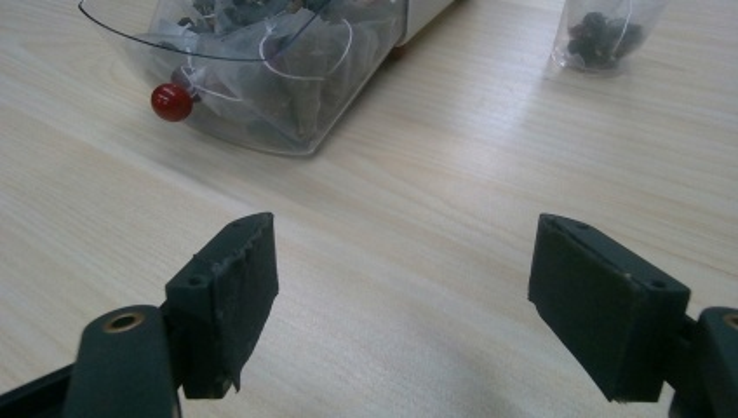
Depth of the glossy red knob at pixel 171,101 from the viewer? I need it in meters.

I'd estimate 0.170 meters.

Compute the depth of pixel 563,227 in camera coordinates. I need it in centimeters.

It's roughly 8.5 centimeters from the lens.

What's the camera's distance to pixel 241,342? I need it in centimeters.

I'd say 7.4 centimeters.

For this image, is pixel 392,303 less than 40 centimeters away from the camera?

Yes

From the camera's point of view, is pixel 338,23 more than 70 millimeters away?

Yes

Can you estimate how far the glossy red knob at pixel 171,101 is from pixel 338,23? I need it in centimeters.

Best guess: 8.4 centimeters.

